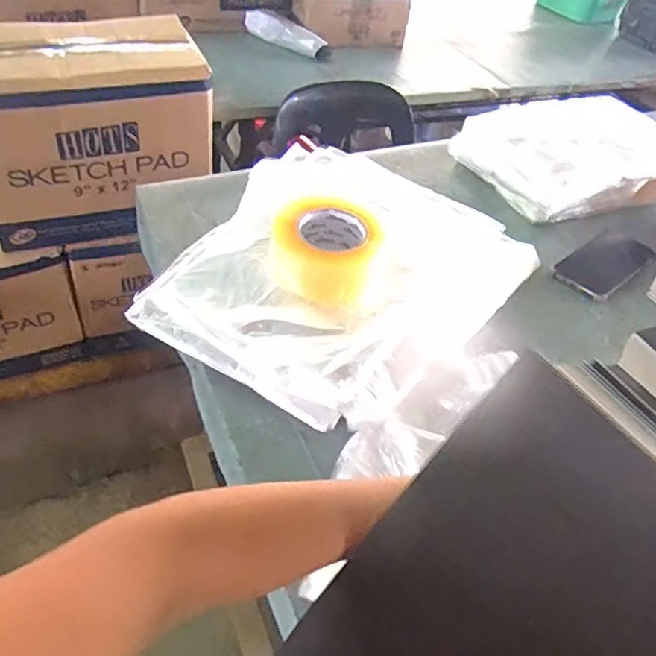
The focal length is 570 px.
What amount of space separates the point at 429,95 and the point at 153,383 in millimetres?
1139

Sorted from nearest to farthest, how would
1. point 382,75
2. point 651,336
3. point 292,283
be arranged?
point 651,336, point 292,283, point 382,75

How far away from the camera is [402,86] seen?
1602mm

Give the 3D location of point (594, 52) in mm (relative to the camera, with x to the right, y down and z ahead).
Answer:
(985, -1019, 2096)

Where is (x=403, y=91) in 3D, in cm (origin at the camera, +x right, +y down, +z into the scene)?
(21.5, -67.2, 159.2)

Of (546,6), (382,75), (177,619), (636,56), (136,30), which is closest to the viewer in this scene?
(177,619)

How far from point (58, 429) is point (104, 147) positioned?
952 mm

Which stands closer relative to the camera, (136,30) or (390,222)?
(390,222)

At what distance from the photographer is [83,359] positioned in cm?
160.2

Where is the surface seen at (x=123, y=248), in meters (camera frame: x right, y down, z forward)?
(-0.507, -0.197, 1.383)

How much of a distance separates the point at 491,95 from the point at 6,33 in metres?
1.293

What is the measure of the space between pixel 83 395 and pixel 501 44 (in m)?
1.923

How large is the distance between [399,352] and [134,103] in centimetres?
88.4

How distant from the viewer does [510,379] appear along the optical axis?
1.050 ft

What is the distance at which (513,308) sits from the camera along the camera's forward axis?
2.453 feet

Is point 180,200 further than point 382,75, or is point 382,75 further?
point 382,75

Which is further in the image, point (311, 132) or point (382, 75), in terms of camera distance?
point (382, 75)

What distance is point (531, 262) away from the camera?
0.802m

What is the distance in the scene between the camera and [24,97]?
3.609 feet

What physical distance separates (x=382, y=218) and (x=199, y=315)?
0.278 meters

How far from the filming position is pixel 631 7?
2122 mm

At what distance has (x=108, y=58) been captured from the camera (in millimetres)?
1171

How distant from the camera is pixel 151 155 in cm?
124.7
